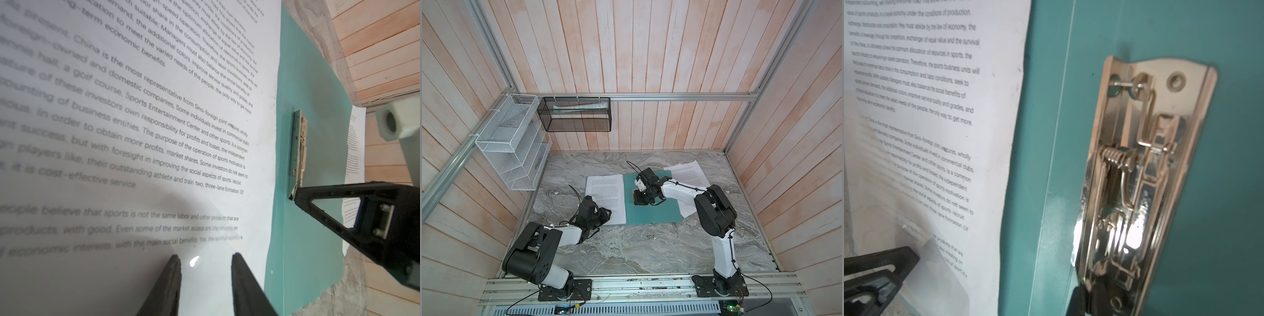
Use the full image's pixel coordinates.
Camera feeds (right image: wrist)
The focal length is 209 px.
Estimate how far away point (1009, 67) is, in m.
0.10
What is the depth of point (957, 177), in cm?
12.9
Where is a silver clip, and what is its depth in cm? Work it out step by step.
Position in the image: (1148, 175)
Edges: (1091, 291), (1165, 58)
Size in the image = √((1165 - 1091)² + (291 - 58)²) = 244 px
Real size ≈ 8.8 cm
Distance from the camera = focal length × real size / size in the image = 209 × 8.8 / 244 = 7.5 cm
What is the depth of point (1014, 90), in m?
0.10
